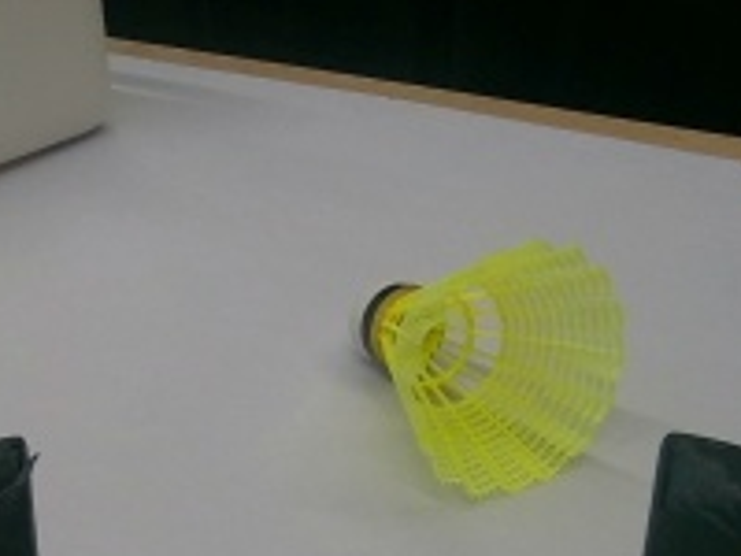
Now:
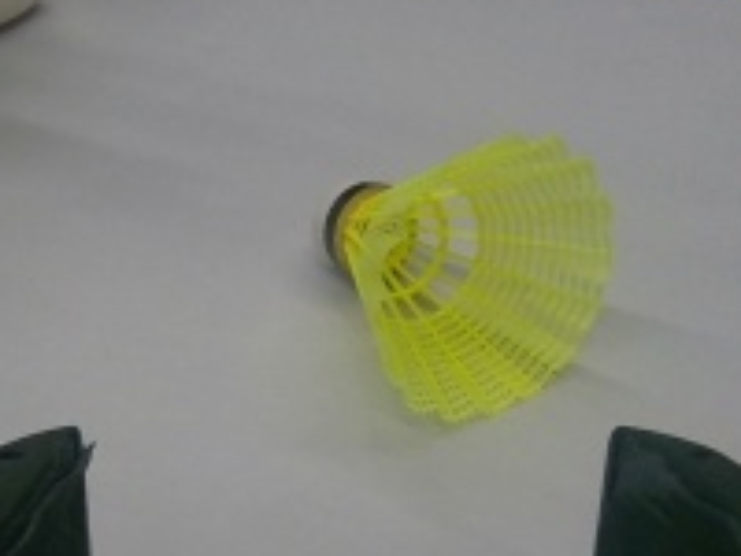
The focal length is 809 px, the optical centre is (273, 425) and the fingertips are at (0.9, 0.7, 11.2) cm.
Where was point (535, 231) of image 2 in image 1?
[554, 333]
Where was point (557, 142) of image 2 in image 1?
[577, 252]
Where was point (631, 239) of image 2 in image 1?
[639, 353]
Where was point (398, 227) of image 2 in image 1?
[435, 314]
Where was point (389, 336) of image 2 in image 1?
[420, 416]
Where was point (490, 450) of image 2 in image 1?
[511, 524]
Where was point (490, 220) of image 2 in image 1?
[514, 321]
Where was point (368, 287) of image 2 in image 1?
[403, 369]
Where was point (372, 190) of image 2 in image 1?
[406, 290]
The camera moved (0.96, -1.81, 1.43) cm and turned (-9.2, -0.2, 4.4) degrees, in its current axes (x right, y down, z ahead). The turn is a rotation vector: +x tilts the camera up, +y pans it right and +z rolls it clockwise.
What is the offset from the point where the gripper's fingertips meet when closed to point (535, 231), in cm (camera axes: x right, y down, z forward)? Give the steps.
Match in image 1: (554, 333)
Lens distortion: small
With the camera's turn undone = (554, 333) rotated by (9.2, 0.2, -4.4) degrees = (554, 175)
Shift in y = 175 - 231 = -56 px
Pixels from centre = 175 - 425 = -250 px
Depth = (focal length · move down - pixels from centre · move ahead) / shift = (809 · (-1.81) - (-250) · 1.43) / (-56) = (-1464.29 - (-357.5)) / (-56) = -1106.79 / (-56) = 19.8 cm
Right of the camera = (x - centre x) · depth / focal length = (535 - 273) · 19.8 / 809 = 6.4 cm
Down from the camera = (y - centre y) · depth / focal length = (231 - 425) · 19.8 / 809 = -4.7 cm
From the fingertips = (right, down, depth) - fingertips = (6.4, -4.7, 19.8) - (0.9, 0.7, 11.2) = (5.5, -5.4, 8.6) cm
Between the fingers? no
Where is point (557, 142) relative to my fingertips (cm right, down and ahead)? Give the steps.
Match in image 1: (577, 252)
Lens distortion: small
With the camera's turn undone = (577, 252) rotated by (9.2, 0.2, -4.4) degrees = (576, 85)
Shift in y = 85 - 142 = -57 px
Pixels from centre = 85 - 425 = -340 px
Depth = (focal length · move down - pixels from centre · move ahead) / shift = (809 · (-1.81) - (-340) · 1.43) / (-57) = (-1464.29 - (-486.2)) / (-57) = -978.09 / (-57) = 17.2 cm
Right of the camera = (x - centre x) · depth / focal length = (557 - 273) · 17.2 / 809 = 6.0 cm
Down from the camera = (y - centre y) · depth / focal length = (142 - 425) · 17.2 / 809 = -6.0 cm
From the fingertips = (right, down, depth) - fingertips = (6.0, -6.0, 17.2) - (0.9, 0.7, 11.2) = (5.1, -6.7, 6.0) cm
Between the fingers? no
